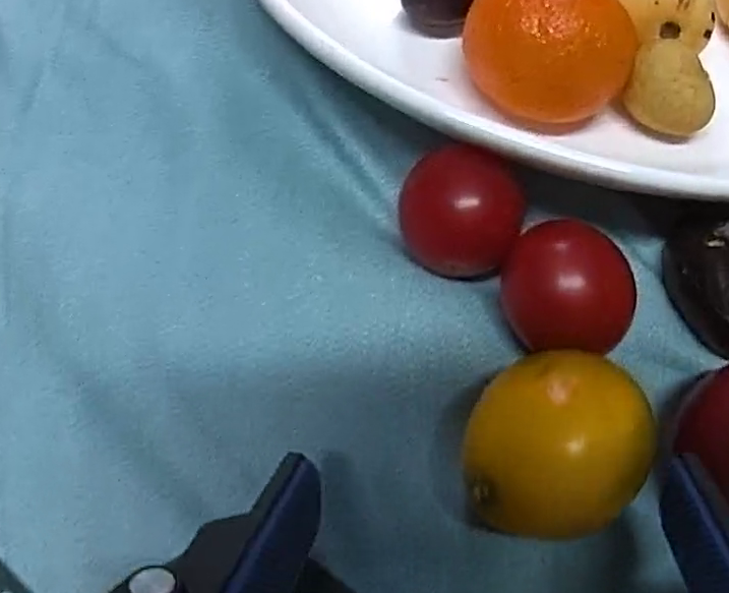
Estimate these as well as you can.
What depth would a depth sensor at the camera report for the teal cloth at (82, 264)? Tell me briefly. Roughly 0.153 meters.
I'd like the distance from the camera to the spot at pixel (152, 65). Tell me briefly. 0.178 meters from the camera.
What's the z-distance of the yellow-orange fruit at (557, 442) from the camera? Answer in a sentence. I'd say 0.105 meters.
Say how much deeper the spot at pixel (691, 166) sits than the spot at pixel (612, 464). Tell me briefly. Close to 0.046 meters.
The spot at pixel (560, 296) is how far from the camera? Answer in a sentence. The spot at pixel (560, 296) sits about 0.126 meters away.
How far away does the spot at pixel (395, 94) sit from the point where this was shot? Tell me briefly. Close to 0.133 meters.
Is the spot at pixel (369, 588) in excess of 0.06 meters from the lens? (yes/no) yes
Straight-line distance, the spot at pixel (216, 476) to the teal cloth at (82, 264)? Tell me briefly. About 0.065 meters, straight-line.
